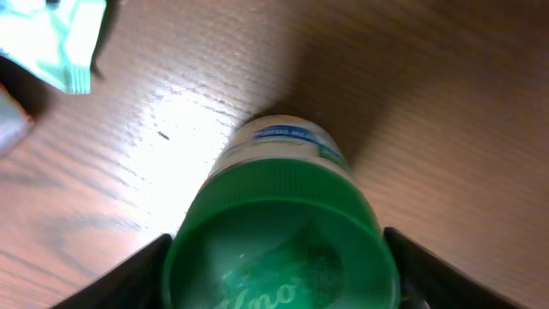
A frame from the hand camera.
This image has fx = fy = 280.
does point (463,270) sit closer to the lens than point (365,130) does

no

camera to point (150,75) distance pls
Roughly is fine.

around 5 in

what is distance of point (323,45) to the camera
Roughly is fine.

around 5 in

how far away is point (159,40) from the camera in this shot
Roughly is fine.

around 5 in

how far is point (150,75) from point (323,45) in real life
Roughly is fine.

around 3 in

